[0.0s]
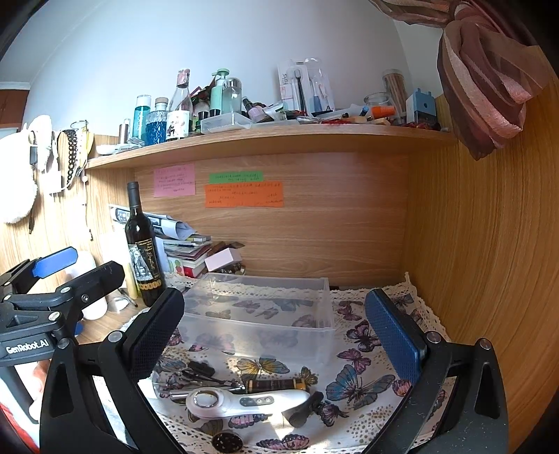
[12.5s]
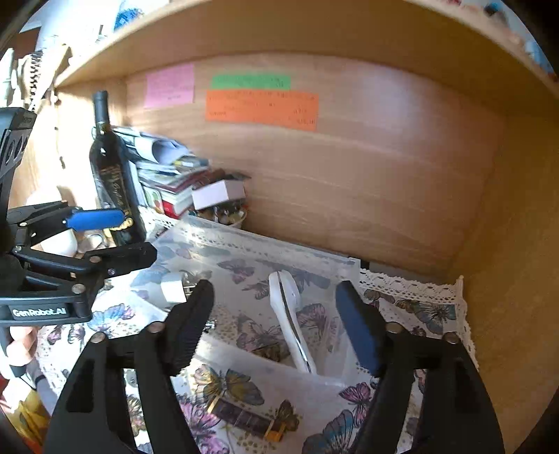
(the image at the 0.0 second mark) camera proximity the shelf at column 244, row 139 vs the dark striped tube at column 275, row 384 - The dark striped tube
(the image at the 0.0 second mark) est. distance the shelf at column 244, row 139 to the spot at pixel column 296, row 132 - 7.8cm
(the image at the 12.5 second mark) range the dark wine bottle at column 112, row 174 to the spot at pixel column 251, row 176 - 24.8cm
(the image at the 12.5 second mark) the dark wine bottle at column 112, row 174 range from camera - 25.8cm
